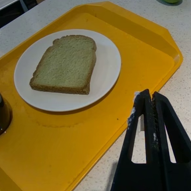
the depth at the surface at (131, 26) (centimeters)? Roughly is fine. 47 centimeters or so.
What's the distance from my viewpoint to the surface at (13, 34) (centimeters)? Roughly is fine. Roughly 53 centimeters from the viewpoint.
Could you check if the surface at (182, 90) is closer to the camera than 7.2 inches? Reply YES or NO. NO.
